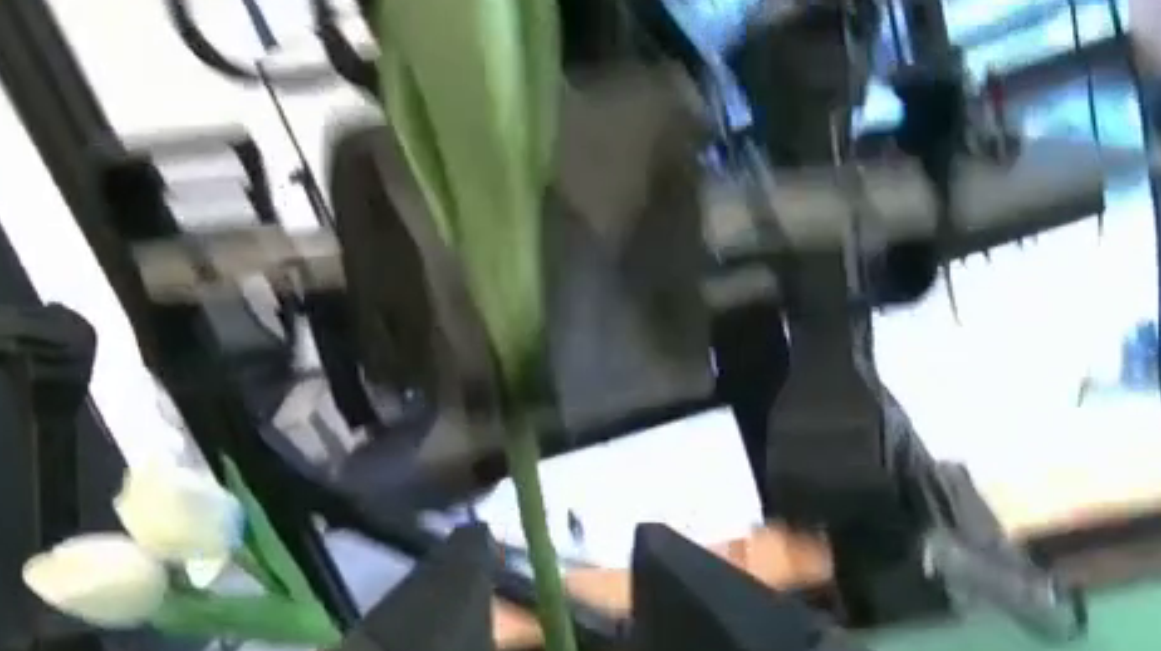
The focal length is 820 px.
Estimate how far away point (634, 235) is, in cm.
15.3
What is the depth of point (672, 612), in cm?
8.8
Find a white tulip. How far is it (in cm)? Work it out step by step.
Pixel: (96, 576)
Endpoints: (49, 551), (157, 605)
Size in the image = sqrt((157 - 49)^2 + (605 - 551)^2) = 121 px
Real size: about 4.3 cm
Depth = focal length * real size / size in the image = 820 * 4.3 / 121 = 29.1 cm
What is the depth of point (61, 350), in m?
0.563
